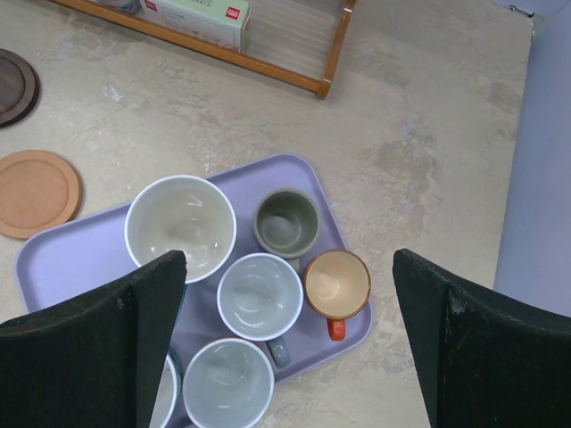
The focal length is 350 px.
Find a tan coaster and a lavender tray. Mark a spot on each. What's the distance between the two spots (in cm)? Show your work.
Tan coaster: pixel (40, 186), depth ~ 34.3 cm
Lavender tray: pixel (74, 258), depth ~ 33.9 cm
Difference in the image plane ~ 7.9 cm
Depth difference = 34.3 - 33.9 = 0.4 cm
Total distance = sqrt(difference in the image plane**2 + depth difference**2) = sqrt(7.9**2 + 0.4**2) = 7.9 cm
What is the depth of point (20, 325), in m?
0.071
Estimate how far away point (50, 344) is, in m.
0.066
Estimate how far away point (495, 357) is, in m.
0.075
